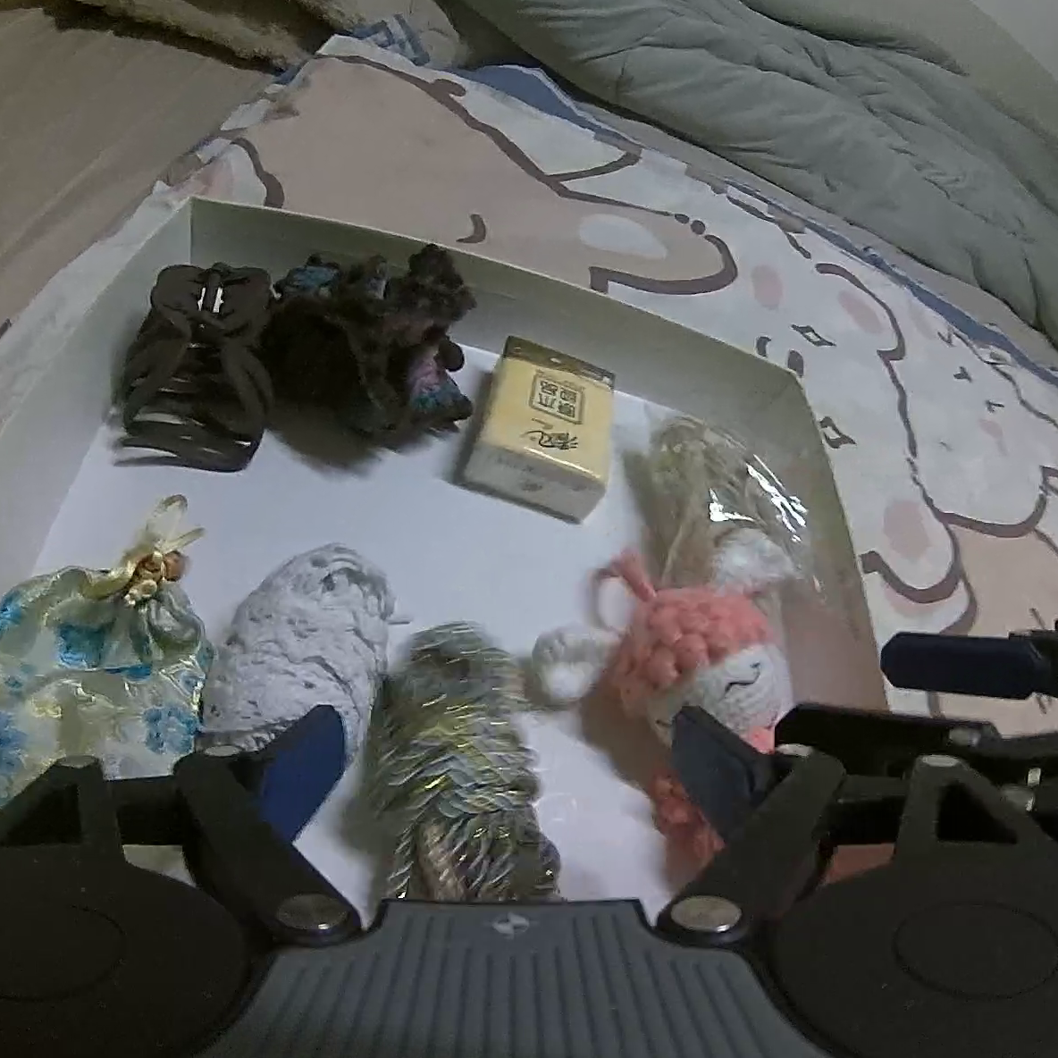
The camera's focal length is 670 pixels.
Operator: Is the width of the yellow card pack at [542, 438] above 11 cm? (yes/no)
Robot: no
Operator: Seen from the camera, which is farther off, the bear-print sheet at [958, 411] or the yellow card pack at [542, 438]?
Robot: That would be the bear-print sheet.
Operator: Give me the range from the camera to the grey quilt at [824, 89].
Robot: About 60.9 cm from the camera.
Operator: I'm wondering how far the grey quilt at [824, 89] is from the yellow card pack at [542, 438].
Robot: Looks like 75.1 cm.
